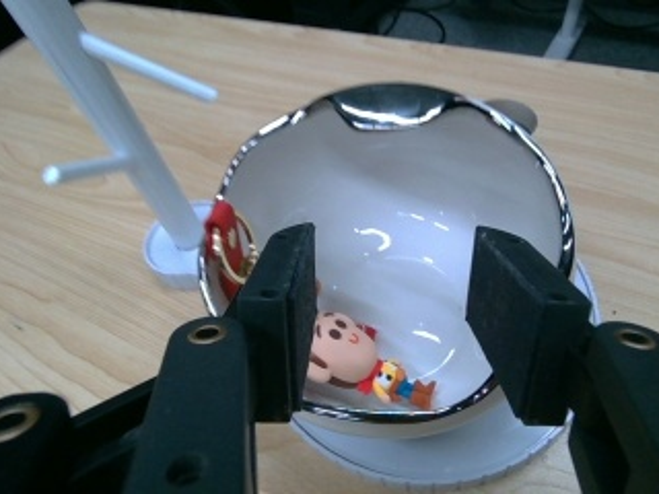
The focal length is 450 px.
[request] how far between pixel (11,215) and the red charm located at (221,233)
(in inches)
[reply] 10 inches
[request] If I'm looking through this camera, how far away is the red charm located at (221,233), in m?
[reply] 0.17 meters
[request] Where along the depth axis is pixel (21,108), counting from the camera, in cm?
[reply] 44 centimeters
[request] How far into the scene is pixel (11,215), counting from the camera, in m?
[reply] 0.34 meters
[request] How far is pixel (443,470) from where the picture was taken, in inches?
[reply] 7 inches
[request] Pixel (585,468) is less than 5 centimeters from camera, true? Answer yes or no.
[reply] no
